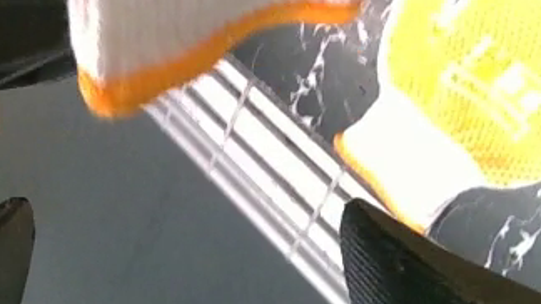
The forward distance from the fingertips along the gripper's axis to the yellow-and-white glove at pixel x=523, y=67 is 157 mm.
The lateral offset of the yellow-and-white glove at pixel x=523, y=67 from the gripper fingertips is 169 mm right.
